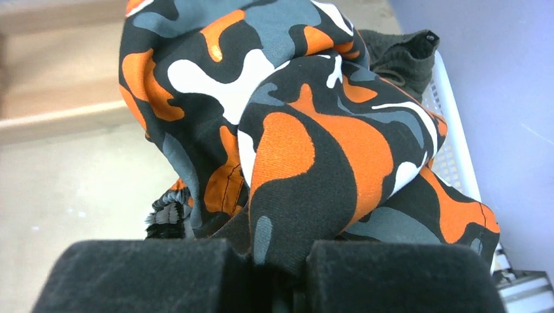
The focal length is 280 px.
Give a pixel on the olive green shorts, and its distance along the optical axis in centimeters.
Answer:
[400,55], 38.5 centimeters

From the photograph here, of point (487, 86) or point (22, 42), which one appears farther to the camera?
point (22, 42)

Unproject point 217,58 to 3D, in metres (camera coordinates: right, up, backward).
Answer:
(-0.027, 0.042, -0.116)

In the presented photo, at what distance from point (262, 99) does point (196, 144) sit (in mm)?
46

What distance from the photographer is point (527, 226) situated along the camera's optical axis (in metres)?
0.433

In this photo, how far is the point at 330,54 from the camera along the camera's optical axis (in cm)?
12.6

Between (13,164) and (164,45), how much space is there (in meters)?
0.528

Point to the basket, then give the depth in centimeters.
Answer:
[453, 156], 39.1 centimeters

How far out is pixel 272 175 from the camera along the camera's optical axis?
0.248 ft

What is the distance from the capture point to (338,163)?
82mm

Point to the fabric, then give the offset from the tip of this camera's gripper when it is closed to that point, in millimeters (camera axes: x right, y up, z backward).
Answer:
(307,150), offset (9, 18, 69)

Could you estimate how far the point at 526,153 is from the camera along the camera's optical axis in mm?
408

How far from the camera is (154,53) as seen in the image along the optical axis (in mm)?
119

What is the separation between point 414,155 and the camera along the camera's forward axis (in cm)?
10.4

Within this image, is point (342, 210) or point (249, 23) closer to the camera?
point (342, 210)

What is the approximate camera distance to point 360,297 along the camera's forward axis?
3.0 centimetres

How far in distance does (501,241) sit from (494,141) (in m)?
0.174

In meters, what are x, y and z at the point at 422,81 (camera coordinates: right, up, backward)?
(0.202, 0.115, -0.406)

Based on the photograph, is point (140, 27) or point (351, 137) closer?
point (351, 137)

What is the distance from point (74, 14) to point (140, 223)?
0.412 m
